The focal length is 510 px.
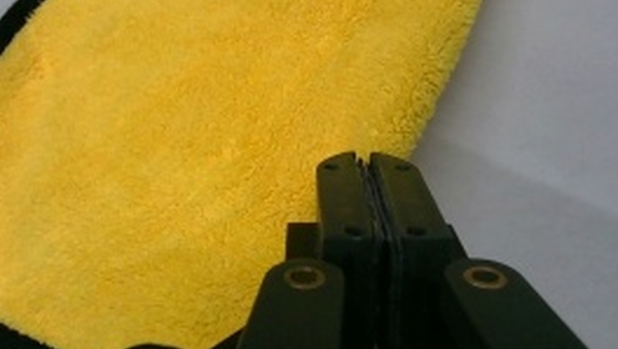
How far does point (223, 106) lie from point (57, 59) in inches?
3.00

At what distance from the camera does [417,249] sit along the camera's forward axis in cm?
7.5

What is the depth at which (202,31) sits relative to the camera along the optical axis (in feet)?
0.541

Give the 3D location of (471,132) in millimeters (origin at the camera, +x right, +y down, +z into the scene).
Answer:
(42, -11, 131)

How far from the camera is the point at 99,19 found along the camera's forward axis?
0.181m

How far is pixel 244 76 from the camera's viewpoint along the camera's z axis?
14.9 cm

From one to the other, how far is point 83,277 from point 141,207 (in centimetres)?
2.2

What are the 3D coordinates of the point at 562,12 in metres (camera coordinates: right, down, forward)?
(0.071, -0.045, 0.138)

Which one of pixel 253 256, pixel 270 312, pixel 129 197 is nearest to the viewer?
pixel 270 312

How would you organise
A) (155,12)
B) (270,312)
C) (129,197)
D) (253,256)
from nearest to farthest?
(270,312) < (253,256) < (129,197) < (155,12)

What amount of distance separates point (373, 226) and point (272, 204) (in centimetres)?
4.3

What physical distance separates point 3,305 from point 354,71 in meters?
0.110

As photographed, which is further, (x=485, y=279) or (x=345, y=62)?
(x=345, y=62)

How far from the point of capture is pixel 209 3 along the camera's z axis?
16.8 cm

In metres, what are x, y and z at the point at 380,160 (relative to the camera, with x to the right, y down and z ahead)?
(0.014, -0.003, 0.097)

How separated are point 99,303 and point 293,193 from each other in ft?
0.174

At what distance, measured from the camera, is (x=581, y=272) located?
111 millimetres

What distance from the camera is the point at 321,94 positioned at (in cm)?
13.0

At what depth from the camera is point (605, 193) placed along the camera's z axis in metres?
0.116

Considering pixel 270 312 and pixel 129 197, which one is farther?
pixel 129 197

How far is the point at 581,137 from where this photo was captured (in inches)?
4.85

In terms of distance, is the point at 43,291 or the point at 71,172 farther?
the point at 71,172

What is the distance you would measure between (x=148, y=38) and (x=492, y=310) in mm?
146
